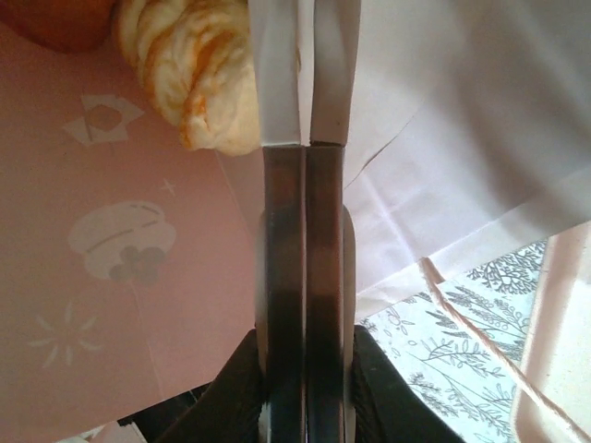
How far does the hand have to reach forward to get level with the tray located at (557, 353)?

3.8 cm

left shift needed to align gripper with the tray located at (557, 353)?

No

